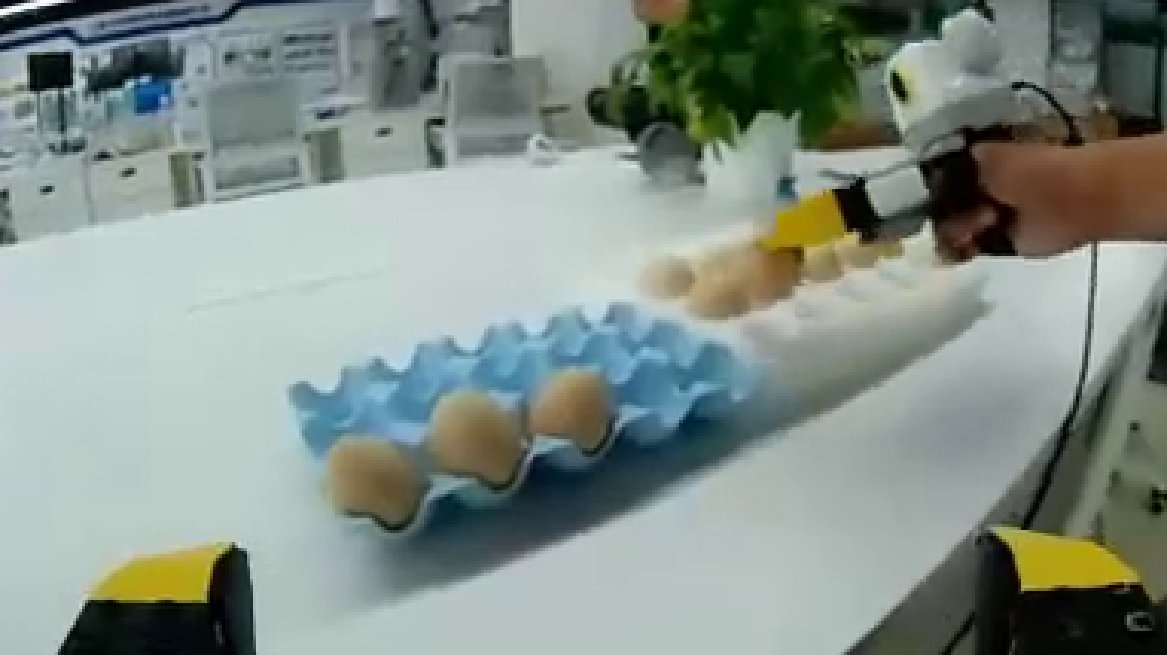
> In the real world, how wide is the potted plant seen at (754, 68)? Roughly is fine. Use a full sentence.
The potted plant seen at (754, 68) measures 251 mm across.
> Estimate the real-world distance between the potted plant seen at (754, 68) and the egg tray seen at (674, 376). Roughly is fine. Use a full sentence.
From the potted plant seen at (754, 68) to the egg tray seen at (674, 376) it is 581 mm.
> Distance of the potted plant seen at (754, 68) from the lens? Roughly is fine. Use a full sentence.
The range from the camera to the potted plant seen at (754, 68) is 821 mm.
